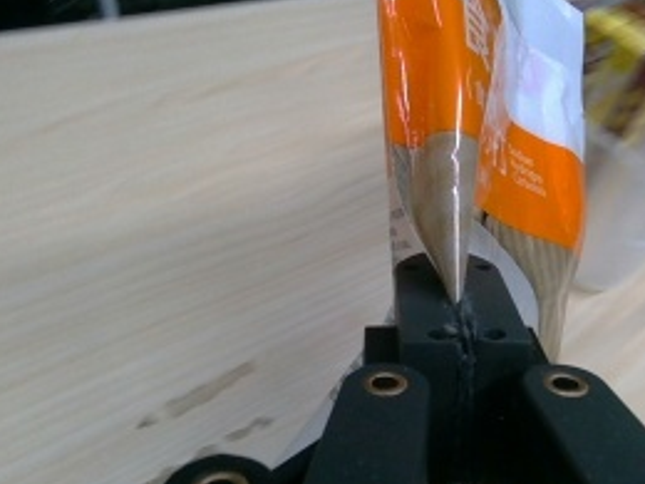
[INFO] line length the spot at pixel (437, 346) to the bag at (482, 115): 0.050 m
[INFO] line length the spot at pixel (455, 460) to the spot at pixel (569, 219): 0.084 m
[INFO] line length the spot at pixel (63, 274) to the spot at pixel (135, 130): 0.115 m
[INFO] line length the spot at pixel (55, 50) to the spot at pixel (532, 162): 0.371 m
